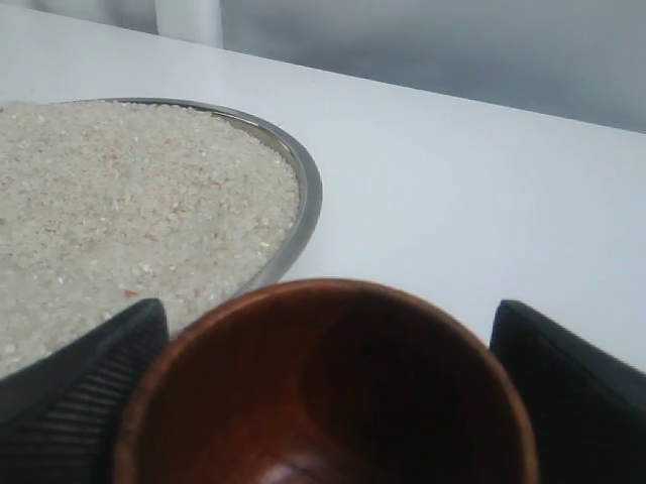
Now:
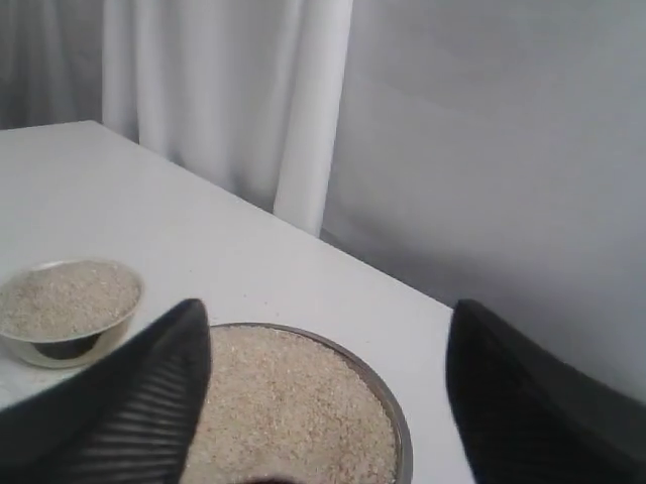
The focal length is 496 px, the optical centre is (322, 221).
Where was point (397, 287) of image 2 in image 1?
[318, 74]
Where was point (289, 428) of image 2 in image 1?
[138, 205]
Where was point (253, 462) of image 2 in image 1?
[82, 256]
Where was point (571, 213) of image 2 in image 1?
out of view
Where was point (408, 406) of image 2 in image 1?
[331, 174]
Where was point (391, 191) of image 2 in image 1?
out of view
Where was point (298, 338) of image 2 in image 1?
[157, 106]
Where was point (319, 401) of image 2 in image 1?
[186, 168]
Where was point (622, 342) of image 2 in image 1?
[612, 57]
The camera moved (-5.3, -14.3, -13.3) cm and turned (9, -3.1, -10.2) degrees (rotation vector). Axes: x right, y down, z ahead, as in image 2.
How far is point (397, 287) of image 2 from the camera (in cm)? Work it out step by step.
In image 1: (318, 74)
Lens distortion: small
Corrected for the turn = (318, 74) rotated by (-9, 3.1, 10.2) degrees = (363, 159)
Parallax in y = 159 − 287 = -128 px
Pixels from centre = 159 − 221 = -62 px
Depth = (focal length × move down − pixels from centre × move ahead) ÷ parallax = (496 × (-14.3) − (-62) × (-13.3)) ÷ (-128) = (-7092.8 − 824.6) ÷ (-128) = -7917.4 ÷ (-128) = 61.9 cm
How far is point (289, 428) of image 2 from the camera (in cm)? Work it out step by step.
In image 1: (138, 205)
Lens distortion: small
Corrected for the turn = (138, 205) rotated by (-9, 3.1, 10.2) degrees = (166, 253)
Parallax in y = 253 − 428 = -175 px
Pixels from centre = 253 − 221 = 32 px
Depth = (focal length × move down − pixels from centre × move ahead) ÷ parallax = (496 × (-14.3) − 32 × (-13.3)) ÷ (-175) = (-7092.8 − (-425.6)) ÷ (-175) = -6667.2 ÷ (-175) = 38.1 cm
